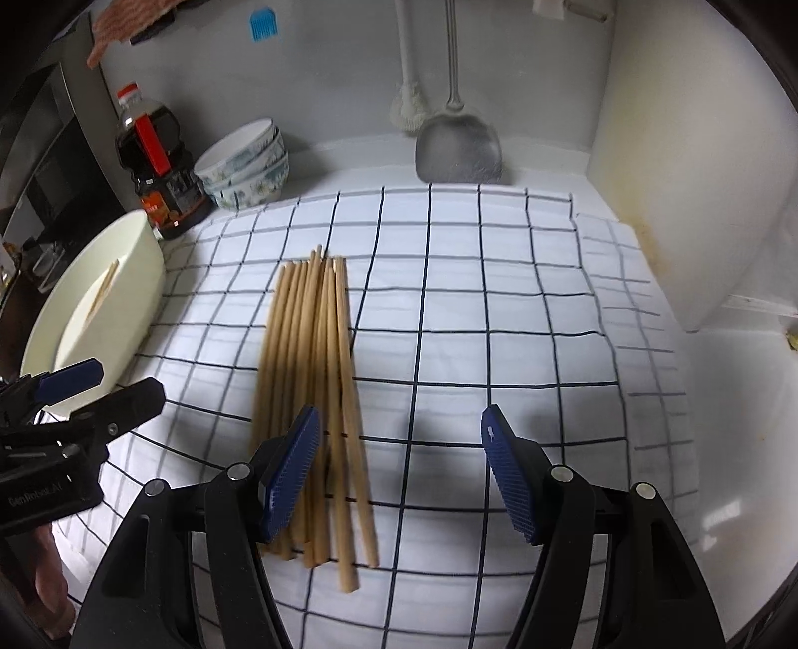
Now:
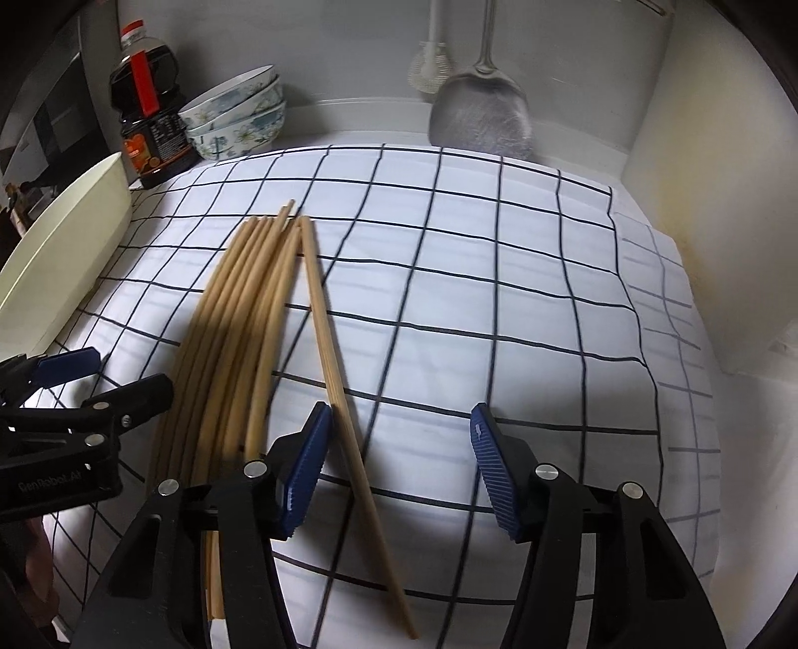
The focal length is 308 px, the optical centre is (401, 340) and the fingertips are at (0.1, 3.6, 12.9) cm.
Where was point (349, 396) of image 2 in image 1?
[395, 385]
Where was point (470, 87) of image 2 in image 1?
[445, 126]
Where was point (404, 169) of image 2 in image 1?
[403, 208]
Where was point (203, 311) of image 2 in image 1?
[270, 341]
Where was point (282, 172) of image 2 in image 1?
[303, 220]
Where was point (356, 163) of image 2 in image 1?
[364, 207]
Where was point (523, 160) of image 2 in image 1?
[496, 183]
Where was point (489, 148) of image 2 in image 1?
[467, 175]
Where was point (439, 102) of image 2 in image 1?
[421, 143]
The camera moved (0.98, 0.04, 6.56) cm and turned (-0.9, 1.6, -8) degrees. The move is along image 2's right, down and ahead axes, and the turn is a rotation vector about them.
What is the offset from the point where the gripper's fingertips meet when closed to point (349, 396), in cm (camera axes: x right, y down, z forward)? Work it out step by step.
In image 1: (395, 385)
Lens distortion: small
Without the rotation = (395, 385) rotated by (0.9, -1.6, 8) degrees = (381, 378)
Parallax in x = 381 - 349 = 32 px
Pixels from centre = 381 - 401 = -20 px
Depth = (focal length × move right - pixels from centre × move ahead) / parallax = (308 × 0.98 - (-20) × 6.56) / 32 = (301.84 - (-131.2)) / 32 = 433.04 / 32 = 13.5 cm
Right of the camera = (x - centre x) × depth / focal length = (349 - 401) × 13.5 / 308 = -2.3 cm
Down from the camera = (y - centre y) × depth / focal length = (396 - 340) × 13.5 / 308 = 2.5 cm
Offset = (right, down, depth) - fingertips = (-2.3, 2.5, 13.5) - (0.1, 3.6, 12.9) = (-2.4, -1.1, 0.6) cm
Between the fingers? maybe
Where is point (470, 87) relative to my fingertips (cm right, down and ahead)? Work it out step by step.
In image 1: (445, 126)
Lens distortion: too large to triangulate
Estimated depth ≈ 18.7 cm
Right of the camera ≈ 5.8 cm
Down from the camera ≈ -21.1 cm
Offset = (right, down, depth) - fingertips = (5.8, -21.1, 18.7) - (0.1, 3.6, 12.9) = (5.7, -24.7, 5.8) cm
Between the fingers? no
